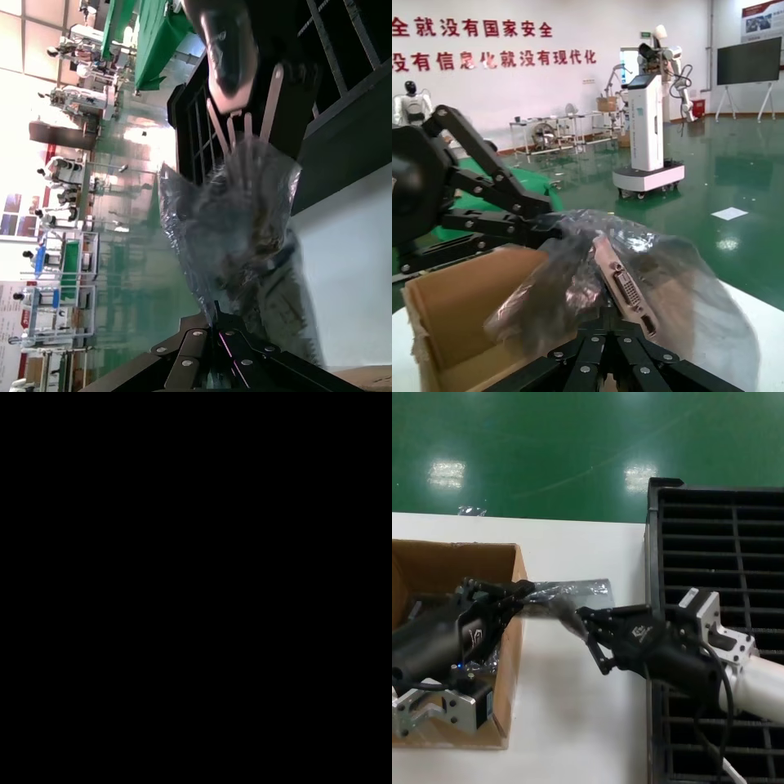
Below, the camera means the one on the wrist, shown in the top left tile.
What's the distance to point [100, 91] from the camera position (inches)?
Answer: Around 254.0 inches.
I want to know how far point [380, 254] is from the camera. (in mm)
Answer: Around 405 millimeters.
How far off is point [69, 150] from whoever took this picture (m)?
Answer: Around 8.030 meters.
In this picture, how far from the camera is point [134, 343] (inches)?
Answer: Around 153.9 inches.
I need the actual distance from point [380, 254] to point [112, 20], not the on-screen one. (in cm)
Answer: Around 494.0 centimeters.
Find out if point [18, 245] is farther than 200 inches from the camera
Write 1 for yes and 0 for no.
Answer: 1
